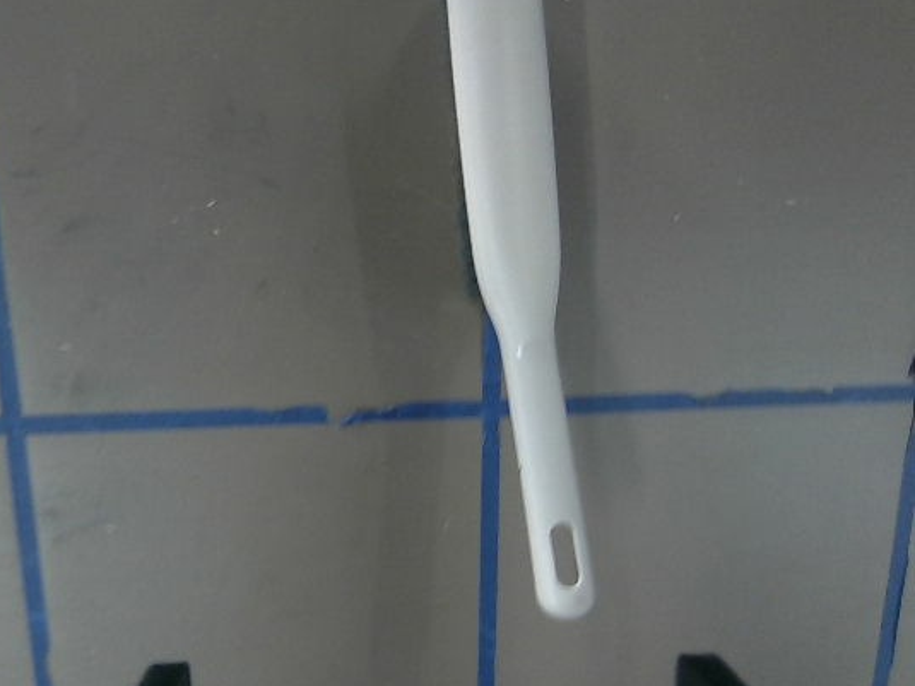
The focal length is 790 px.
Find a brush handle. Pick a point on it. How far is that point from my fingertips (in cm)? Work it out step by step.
Where the fingertips would meet: at (430, 678), depth ≈ 16.0 cm
Brush handle: at (556, 534), depth ≈ 35.3 cm
Forward = object depth - fingertip depth = 35.3 - 16.0 = 19.3 cm
Right of the fingertips ≈ 7.1 cm
Down from the fingertips ≈ 0.5 cm
Straight-line distance = √(forward² + right² + down²) = √(19.3² + 7.1² + 0.5²) = 20.6 cm
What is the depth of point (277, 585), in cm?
41.9
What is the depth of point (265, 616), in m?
0.42
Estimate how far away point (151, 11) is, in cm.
35.3
